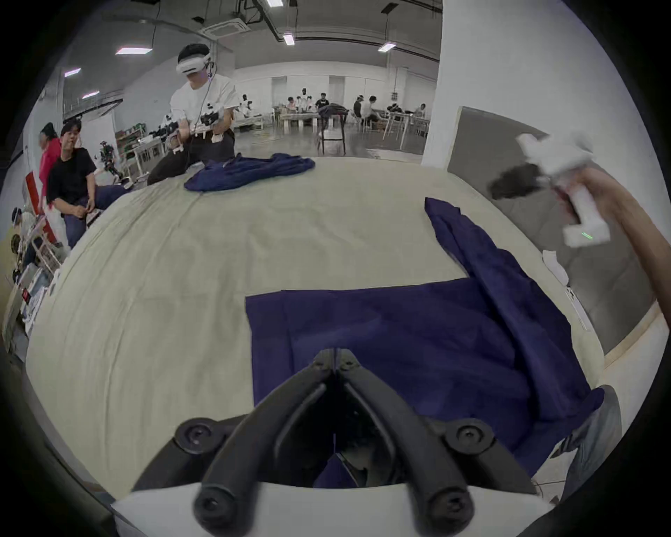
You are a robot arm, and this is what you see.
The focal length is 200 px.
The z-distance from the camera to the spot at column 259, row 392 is 18 centimeters.
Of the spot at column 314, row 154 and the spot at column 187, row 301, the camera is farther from the spot at column 314, row 154.
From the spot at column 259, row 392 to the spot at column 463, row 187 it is 97 centimeters.
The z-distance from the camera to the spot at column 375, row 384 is 8 centimeters.
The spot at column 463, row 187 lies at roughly 71 centimeters from the camera.
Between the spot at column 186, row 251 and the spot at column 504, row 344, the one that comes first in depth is the spot at column 504, row 344.
